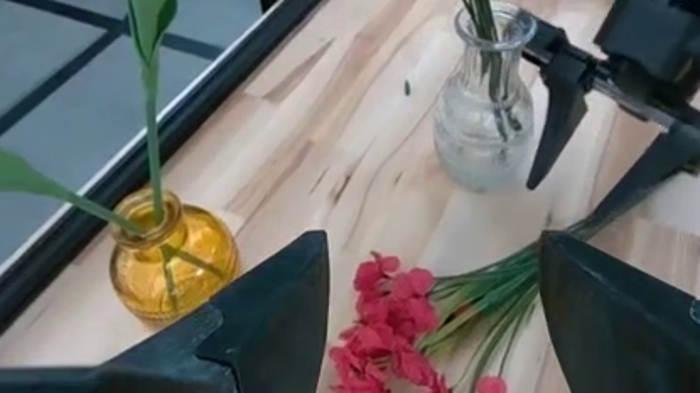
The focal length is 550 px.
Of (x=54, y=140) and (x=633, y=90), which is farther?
(x=54, y=140)

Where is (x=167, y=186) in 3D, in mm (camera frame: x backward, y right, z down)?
(-447, -145, -9)

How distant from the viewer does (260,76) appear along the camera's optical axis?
1.709ft

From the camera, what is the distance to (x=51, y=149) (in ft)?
5.599

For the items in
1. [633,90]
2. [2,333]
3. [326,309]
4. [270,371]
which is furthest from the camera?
[2,333]

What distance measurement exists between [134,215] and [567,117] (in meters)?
0.262

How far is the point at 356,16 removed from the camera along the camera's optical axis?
1.869 feet

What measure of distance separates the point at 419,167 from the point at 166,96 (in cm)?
155.2

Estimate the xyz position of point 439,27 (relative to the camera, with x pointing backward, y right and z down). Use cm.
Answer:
(-54.7, 9.2, -17.3)

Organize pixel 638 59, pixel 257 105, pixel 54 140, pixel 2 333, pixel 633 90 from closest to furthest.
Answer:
1. pixel 638 59
2. pixel 633 90
3. pixel 2 333
4. pixel 257 105
5. pixel 54 140

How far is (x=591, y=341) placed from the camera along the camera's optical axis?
83mm

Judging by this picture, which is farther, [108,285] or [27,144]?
[27,144]

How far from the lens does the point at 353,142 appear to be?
459mm

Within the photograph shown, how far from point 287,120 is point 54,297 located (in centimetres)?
22.1

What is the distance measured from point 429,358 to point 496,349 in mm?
42

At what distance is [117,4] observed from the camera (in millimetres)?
2167

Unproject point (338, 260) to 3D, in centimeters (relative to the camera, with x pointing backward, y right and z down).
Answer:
(-39.1, -0.8, 4.5)

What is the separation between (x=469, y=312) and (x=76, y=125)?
172.0 cm

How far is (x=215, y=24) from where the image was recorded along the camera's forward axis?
2.041 metres

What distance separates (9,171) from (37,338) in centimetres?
23.3

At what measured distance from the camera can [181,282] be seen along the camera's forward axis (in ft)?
0.929

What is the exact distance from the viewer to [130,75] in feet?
6.215
